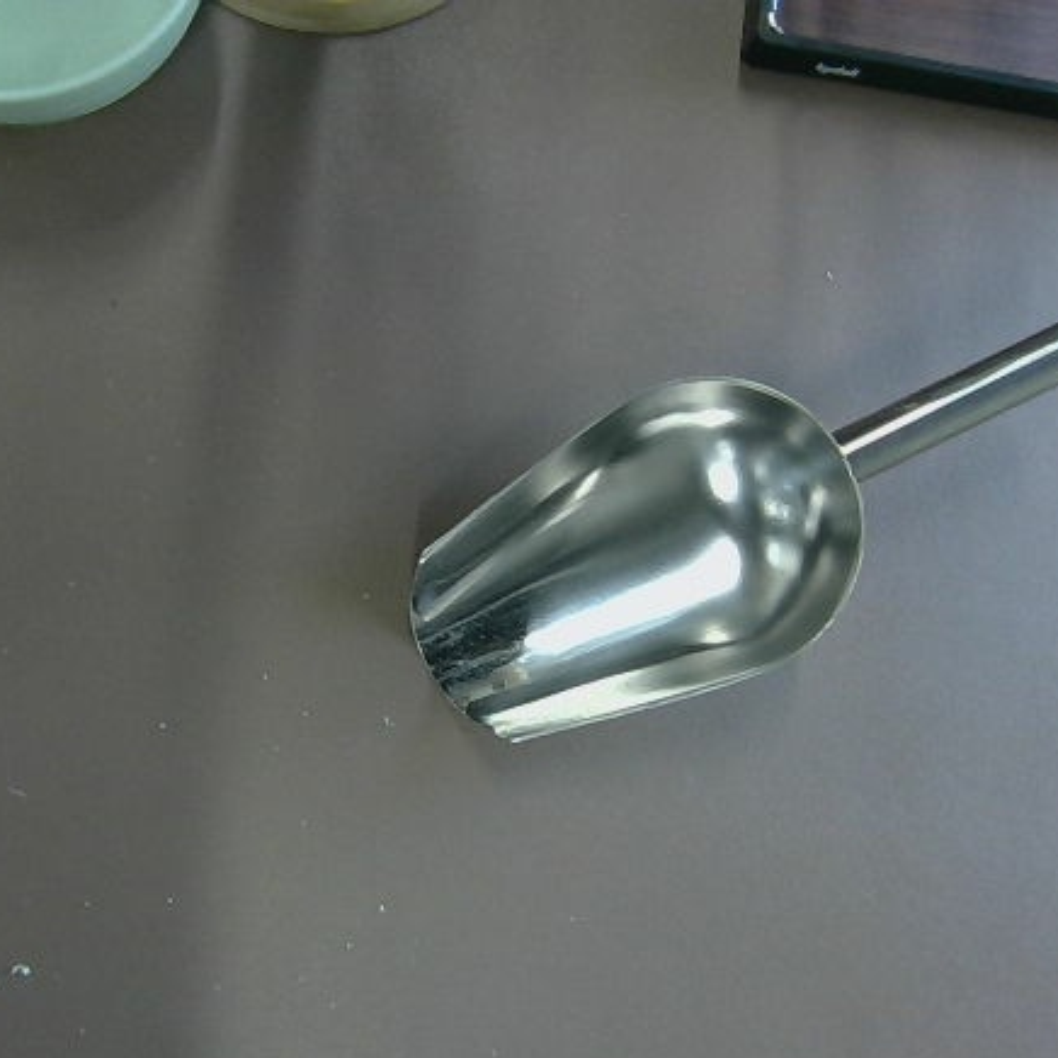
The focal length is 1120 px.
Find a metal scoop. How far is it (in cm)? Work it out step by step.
Location: (673, 552)
Edge pixels: (692, 382), (841, 606)
Size in the image = sqrt((841 - 692)**2 + (606 - 382)**2) = 269 px
Real size ~ 8.7 cm
Depth = focal length * real size / size in the image = 1120 * 8.7 / 269 = 36.2 cm
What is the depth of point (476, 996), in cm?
37.7
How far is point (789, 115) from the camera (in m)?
0.407
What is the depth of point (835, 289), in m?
0.404
